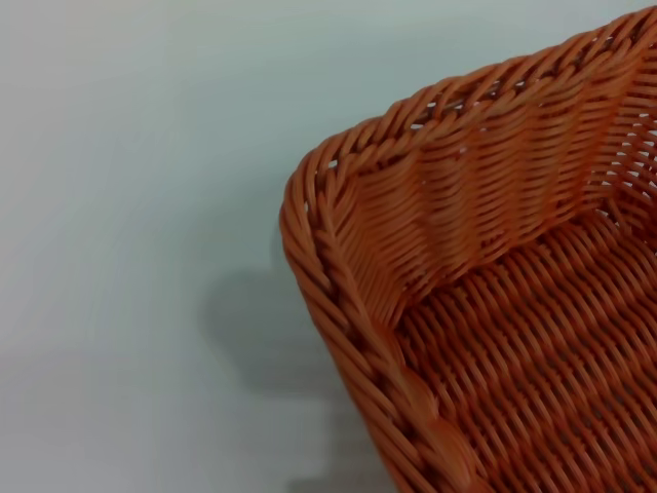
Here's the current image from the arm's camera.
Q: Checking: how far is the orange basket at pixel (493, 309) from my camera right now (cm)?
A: 28.7 cm
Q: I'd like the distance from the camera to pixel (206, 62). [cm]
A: 33.7 cm
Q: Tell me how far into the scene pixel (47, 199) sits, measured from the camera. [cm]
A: 29.6 cm
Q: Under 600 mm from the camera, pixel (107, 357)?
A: yes
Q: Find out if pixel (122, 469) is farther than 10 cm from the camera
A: yes
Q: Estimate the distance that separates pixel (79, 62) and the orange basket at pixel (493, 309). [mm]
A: 247 mm
